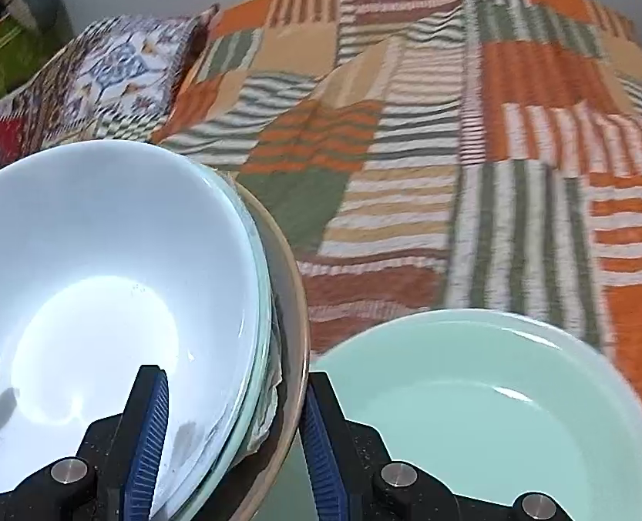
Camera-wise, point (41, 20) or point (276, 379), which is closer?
Point (276, 379).
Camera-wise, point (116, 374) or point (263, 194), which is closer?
Point (116, 374).
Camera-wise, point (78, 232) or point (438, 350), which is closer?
Point (78, 232).
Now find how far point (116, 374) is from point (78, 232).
2.2 inches.
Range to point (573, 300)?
10.2 inches.
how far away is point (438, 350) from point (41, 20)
64.0 inches.
